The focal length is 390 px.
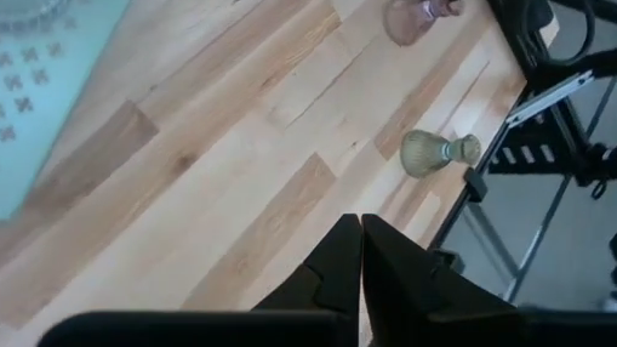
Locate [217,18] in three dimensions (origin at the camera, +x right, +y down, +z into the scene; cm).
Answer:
(-9.9, -16.9, 42.9)

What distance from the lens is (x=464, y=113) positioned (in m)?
0.683

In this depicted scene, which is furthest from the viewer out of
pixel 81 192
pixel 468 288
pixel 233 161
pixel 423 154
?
pixel 423 154

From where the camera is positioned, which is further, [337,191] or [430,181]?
[430,181]

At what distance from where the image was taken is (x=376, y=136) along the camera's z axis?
1.814 ft

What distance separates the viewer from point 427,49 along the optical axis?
63.7 cm

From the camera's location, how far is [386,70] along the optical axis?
22.71 inches

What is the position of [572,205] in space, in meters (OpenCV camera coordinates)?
(1.797, 0.219, 2.575)

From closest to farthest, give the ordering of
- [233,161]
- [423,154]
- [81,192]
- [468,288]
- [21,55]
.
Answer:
[468,288] < [21,55] < [81,192] < [233,161] < [423,154]

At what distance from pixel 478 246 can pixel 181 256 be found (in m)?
1.822

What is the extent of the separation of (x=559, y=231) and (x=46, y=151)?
286.1 cm

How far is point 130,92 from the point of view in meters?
0.371

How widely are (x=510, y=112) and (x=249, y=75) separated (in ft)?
1.749

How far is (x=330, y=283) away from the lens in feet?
0.221

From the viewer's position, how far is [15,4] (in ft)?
0.653

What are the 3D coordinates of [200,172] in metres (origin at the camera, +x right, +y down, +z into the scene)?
(-0.109, -0.001, 0.403)

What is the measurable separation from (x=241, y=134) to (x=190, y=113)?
0.058 meters

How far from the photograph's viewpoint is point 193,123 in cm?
40.4

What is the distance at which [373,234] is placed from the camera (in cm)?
9.1

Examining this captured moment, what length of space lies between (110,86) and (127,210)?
0.373ft

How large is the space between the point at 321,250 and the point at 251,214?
35.6 centimetres

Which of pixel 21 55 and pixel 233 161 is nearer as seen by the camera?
pixel 21 55

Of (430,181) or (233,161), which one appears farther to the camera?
(430,181)
